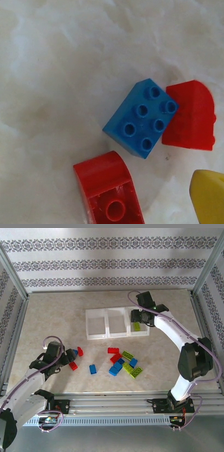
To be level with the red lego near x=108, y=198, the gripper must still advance 1.0 inches.
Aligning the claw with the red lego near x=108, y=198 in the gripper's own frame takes 0.5 inches to the right and 1.7 inches down.
